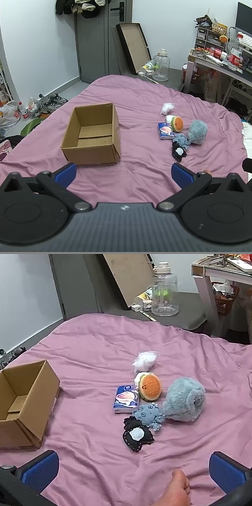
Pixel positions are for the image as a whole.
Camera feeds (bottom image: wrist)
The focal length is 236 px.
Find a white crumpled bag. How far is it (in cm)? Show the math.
Pixel: (145, 360)
Endpoints: (136, 373), (151, 351)
Apparent span = sqrt((151 - 136)^2 + (373 - 351)^2) = 27 px
Actual span: about 7.1 cm
Distance from the camera = focal length * actual span / apparent span = 236 * 7.1 / 27 = 62.1 cm
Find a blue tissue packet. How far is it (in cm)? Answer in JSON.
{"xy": [126, 399], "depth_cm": 51.3}
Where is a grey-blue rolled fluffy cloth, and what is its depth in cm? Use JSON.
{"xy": [185, 399], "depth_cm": 44.4}
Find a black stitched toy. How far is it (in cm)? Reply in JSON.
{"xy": [138, 435], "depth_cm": 44.6}
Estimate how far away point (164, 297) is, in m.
0.901
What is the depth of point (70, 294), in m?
1.747
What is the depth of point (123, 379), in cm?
60.7
